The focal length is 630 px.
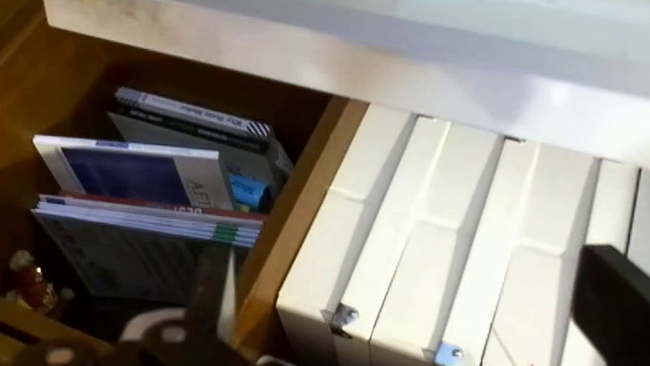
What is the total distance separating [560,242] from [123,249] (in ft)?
1.612

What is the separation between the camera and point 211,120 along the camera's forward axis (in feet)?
2.466

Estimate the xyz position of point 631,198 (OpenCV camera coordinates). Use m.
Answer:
(0.249, 0.013, 0.534)

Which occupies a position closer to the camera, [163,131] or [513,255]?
[513,255]

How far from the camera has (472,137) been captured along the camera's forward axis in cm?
58.4

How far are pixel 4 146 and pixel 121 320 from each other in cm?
31.5

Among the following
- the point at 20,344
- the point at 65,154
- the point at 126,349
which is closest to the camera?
the point at 126,349

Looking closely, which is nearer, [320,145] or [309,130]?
[320,145]

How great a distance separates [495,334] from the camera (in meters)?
0.465

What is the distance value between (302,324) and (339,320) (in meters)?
0.037

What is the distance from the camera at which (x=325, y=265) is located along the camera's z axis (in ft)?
1.681

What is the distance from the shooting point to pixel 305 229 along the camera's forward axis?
53.0cm

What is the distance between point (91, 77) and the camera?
2.466ft

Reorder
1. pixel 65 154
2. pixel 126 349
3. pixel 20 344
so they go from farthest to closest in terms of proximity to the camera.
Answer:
1. pixel 65 154
2. pixel 20 344
3. pixel 126 349

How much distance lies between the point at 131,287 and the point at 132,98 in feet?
0.832

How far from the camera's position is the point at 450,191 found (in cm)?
54.8

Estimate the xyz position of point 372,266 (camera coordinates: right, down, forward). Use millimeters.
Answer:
(37, 67, 508)

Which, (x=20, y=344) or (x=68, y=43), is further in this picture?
(x=68, y=43)

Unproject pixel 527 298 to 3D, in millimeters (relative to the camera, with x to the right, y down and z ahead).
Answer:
(150, 87, 482)

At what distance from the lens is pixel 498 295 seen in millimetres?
486

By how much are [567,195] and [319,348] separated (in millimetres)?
240

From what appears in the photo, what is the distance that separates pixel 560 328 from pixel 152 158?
0.437 metres

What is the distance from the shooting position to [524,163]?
1.834 feet
